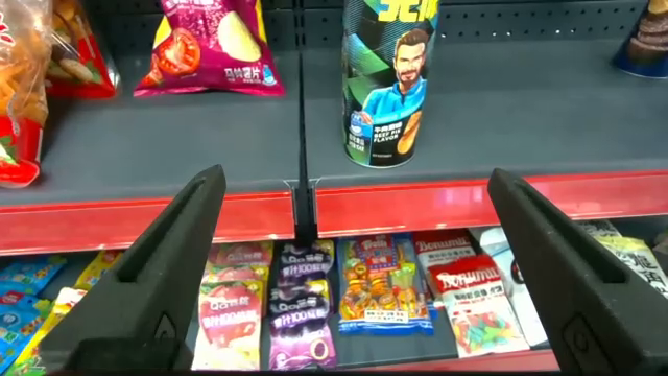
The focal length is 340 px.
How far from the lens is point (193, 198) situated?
105 mm

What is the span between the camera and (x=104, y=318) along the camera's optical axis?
67mm

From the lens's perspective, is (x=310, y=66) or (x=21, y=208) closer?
(x=21, y=208)

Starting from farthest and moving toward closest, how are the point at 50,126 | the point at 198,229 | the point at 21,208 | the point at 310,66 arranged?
the point at 310,66 > the point at 50,126 > the point at 21,208 > the point at 198,229

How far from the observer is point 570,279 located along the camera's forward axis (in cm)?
8.1

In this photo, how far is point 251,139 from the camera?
31.9cm

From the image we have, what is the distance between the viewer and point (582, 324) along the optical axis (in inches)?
3.02

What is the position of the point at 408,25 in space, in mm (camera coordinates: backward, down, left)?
(-208, -103, -47)

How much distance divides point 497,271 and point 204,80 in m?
0.584

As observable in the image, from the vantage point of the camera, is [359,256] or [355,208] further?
[359,256]

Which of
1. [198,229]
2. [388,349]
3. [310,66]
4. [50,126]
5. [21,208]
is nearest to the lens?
[198,229]

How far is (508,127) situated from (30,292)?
33.08 inches

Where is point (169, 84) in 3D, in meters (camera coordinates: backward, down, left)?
(-0.375, -0.121, 0.178)

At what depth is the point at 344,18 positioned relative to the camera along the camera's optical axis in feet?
0.738

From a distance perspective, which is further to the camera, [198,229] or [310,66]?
[310,66]

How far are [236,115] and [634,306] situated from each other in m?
0.343

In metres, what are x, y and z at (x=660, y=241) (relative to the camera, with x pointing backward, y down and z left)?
(-0.709, 0.100, -0.691)

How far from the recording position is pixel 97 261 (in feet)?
2.324

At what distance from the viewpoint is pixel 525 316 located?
60.7cm

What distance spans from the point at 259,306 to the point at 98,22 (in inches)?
18.86

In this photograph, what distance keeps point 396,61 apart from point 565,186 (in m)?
0.182

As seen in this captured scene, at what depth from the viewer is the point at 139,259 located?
8.3 cm

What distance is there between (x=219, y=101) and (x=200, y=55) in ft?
0.161
